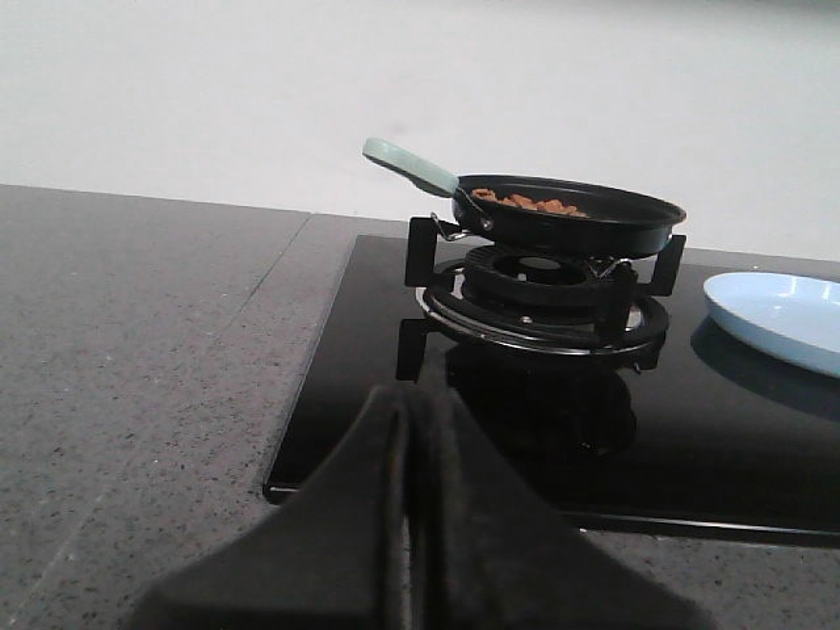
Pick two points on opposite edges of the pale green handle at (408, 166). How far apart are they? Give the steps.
Real size: about 6.2 cm
Edges: (365, 142), (454, 192)
Apparent size = sqrt((454 - 365)^2 + (192 - 142)^2) = 102 px
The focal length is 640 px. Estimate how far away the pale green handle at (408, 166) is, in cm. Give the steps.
Depth = focal length * real size / apparent size = 640 * 6.2 / 102 = 38.9 cm
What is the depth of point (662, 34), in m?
0.678
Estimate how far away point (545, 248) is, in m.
0.388
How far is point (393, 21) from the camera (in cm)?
67.0
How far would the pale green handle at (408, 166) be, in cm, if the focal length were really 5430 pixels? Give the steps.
Depth = focal length * real size / apparent size = 5430 * 6.2 / 102 = 330.1 cm
